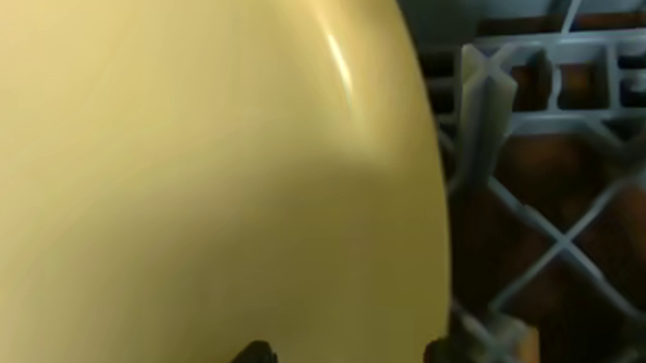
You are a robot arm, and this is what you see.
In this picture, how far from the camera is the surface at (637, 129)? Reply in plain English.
The camera sees the surface at (637, 129) at a depth of 16.0 centimeters.
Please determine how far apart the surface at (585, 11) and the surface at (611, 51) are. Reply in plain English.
The real-world distance between the surface at (585, 11) and the surface at (611, 51) is approximately 1.7 centimeters.
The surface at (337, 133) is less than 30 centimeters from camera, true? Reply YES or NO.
YES
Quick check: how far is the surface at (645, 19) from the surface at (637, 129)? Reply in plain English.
The Euclidean distance from the surface at (645, 19) to the surface at (637, 129) measures 3.9 centimeters.
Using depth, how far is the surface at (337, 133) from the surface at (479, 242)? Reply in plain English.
The surface at (479, 242) lies at a distance from the surface at (337, 133) of about 7.3 centimeters.
